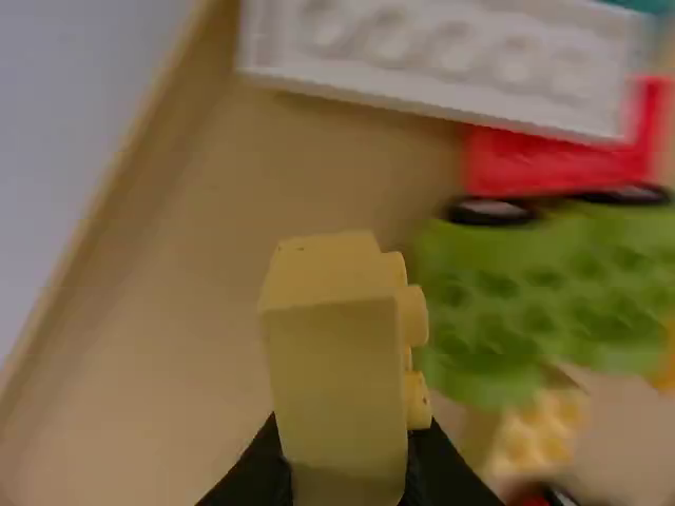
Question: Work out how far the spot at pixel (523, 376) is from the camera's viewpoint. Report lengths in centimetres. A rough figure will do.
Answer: 13 cm, roughly.

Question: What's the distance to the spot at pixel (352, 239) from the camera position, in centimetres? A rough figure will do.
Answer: Close to 8 cm.

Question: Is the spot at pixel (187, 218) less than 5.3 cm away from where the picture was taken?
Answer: no

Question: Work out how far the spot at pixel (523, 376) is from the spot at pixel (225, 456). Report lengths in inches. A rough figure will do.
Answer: approx 4 in

